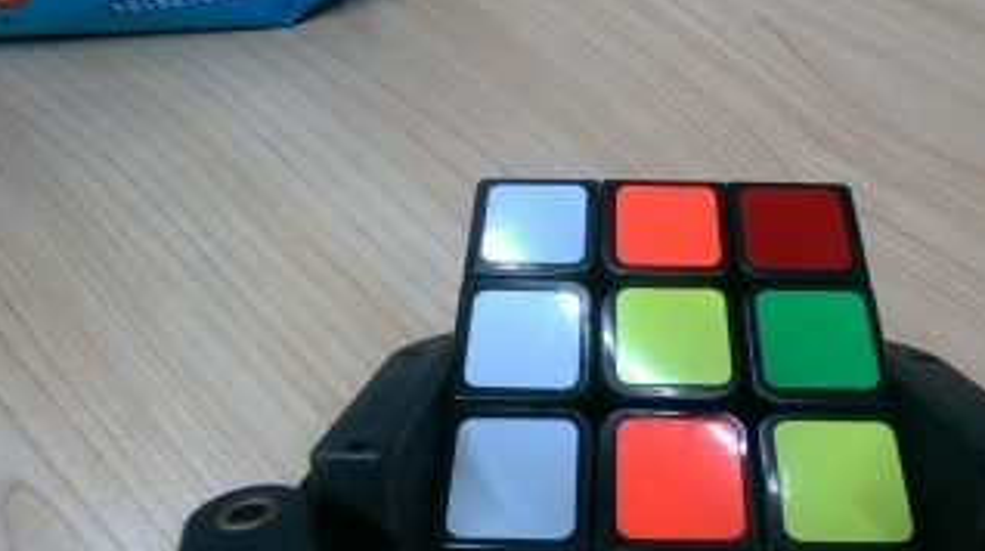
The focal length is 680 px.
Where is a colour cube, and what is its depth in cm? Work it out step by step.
Position in the image: (676, 493)
Edge pixels: (453, 402), (889, 410)
Size in pixels = √((889 - 453)² + (410 - 402)²) = 436 px
Actual size ≈ 4.7 cm
Depth = focal length × actual size / size in pixels = 680 × 4.7 / 436 = 7.3 cm
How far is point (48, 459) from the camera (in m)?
0.138
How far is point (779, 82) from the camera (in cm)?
19.2
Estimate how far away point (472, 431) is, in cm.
7.2
